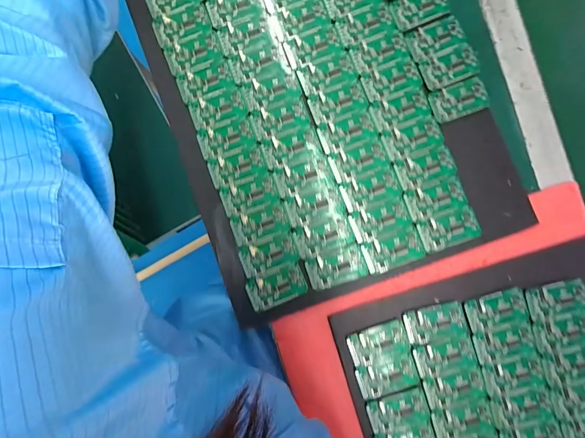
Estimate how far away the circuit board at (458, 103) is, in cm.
41.9
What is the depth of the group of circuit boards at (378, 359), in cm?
41.0
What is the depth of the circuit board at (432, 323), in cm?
40.8
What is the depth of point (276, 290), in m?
0.411
